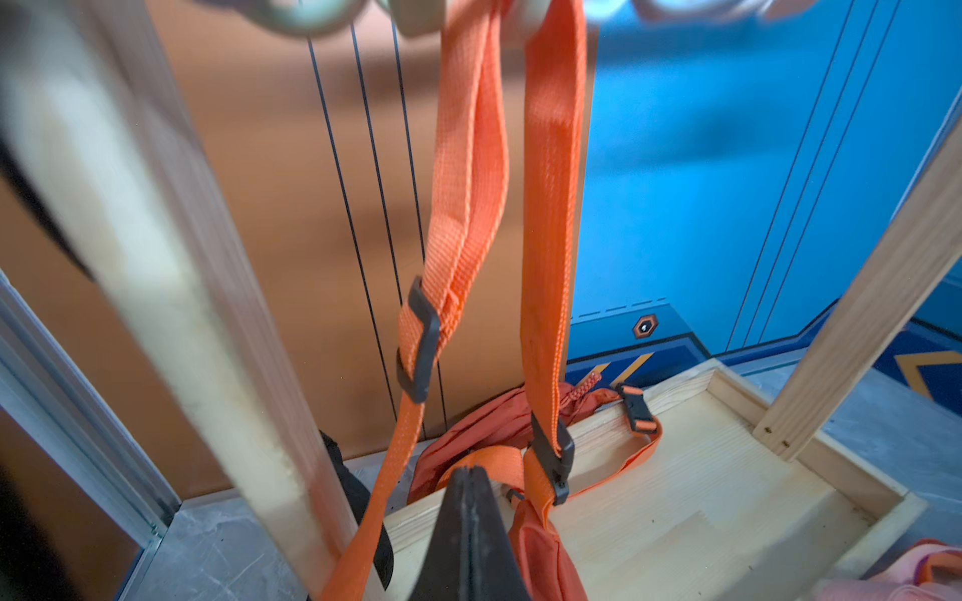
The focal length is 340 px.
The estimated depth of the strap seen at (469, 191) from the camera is 3.4 inches.
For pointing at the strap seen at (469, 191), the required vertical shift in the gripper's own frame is up.
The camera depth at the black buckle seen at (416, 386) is 3.8 inches.
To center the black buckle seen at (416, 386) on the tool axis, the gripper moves 0.6 inches to the left and 0.9 inches up.
